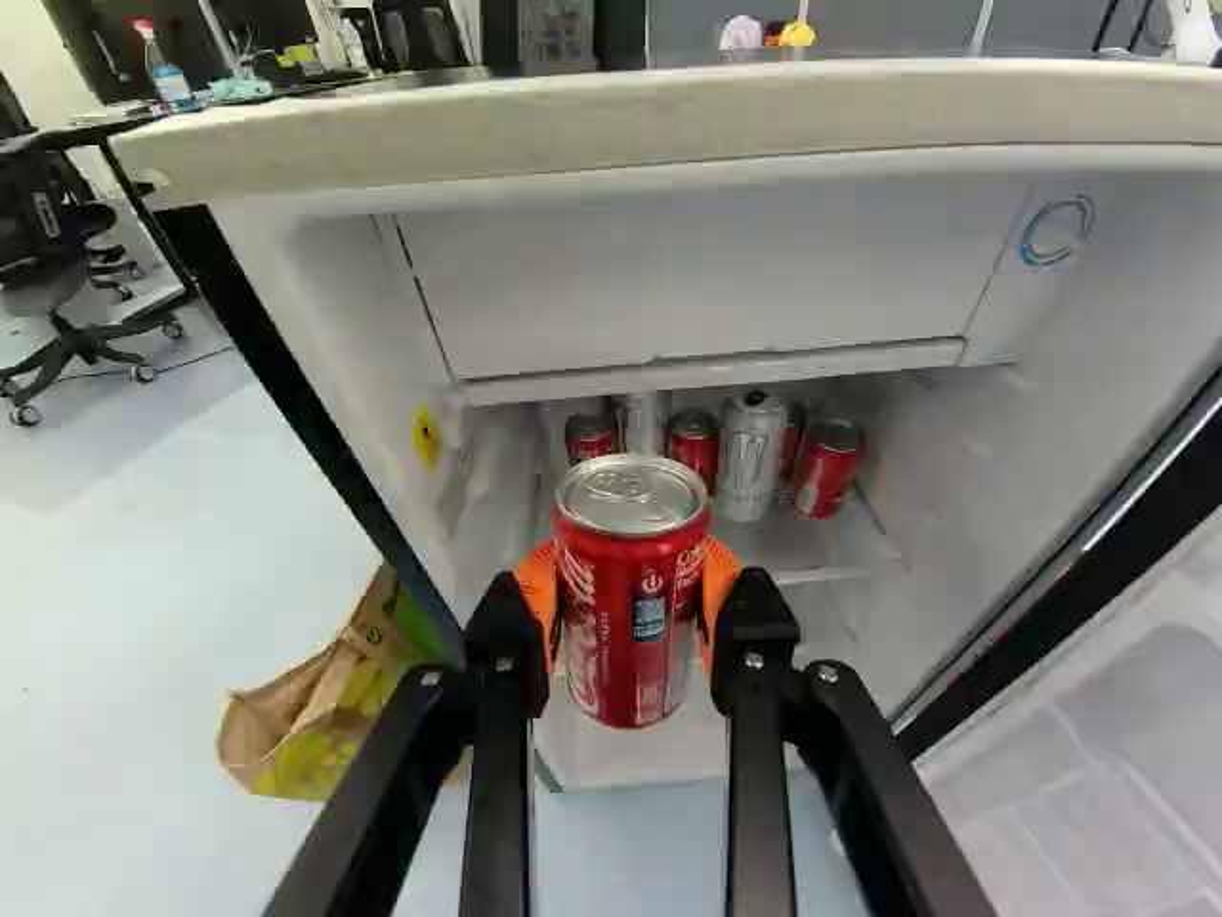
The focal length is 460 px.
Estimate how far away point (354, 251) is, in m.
0.201
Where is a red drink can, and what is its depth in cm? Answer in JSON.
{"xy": [694, 428], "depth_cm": 48.8}
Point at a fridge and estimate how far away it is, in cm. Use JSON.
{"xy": [999, 304], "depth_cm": 27.9}
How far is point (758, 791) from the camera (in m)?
0.095
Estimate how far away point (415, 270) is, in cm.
23.7
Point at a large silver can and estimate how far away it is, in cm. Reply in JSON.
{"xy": [753, 419], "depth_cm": 42.7}
